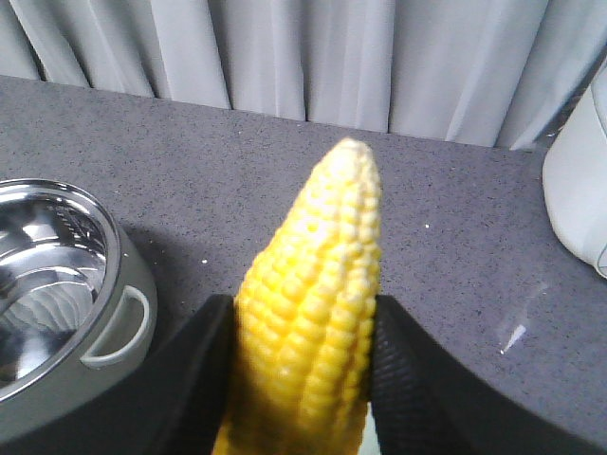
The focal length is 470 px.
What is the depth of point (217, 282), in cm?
55.8
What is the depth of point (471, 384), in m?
0.08
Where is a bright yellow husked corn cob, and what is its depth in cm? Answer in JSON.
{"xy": [298, 397], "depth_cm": 10.4}
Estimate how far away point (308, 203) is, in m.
0.12
